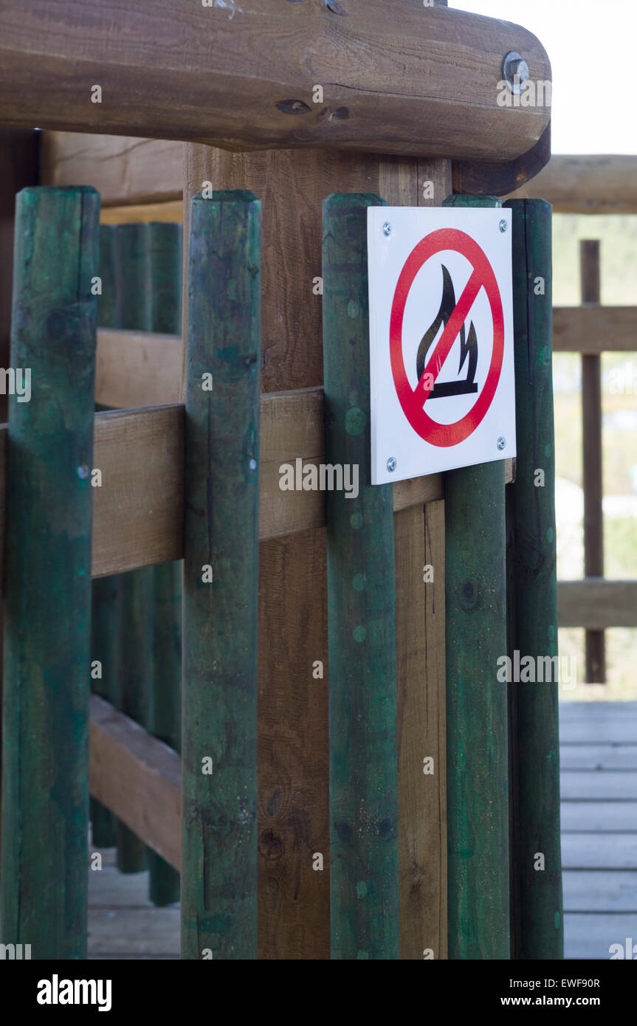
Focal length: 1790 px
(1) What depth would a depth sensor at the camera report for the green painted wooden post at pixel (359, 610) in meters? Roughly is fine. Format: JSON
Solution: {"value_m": 1.4}
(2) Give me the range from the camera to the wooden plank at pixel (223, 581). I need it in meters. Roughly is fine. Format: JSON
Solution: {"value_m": 1.3}
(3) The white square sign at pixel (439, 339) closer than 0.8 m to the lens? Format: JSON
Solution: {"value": false}
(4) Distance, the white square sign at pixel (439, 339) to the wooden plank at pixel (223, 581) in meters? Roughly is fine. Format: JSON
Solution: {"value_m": 0.3}
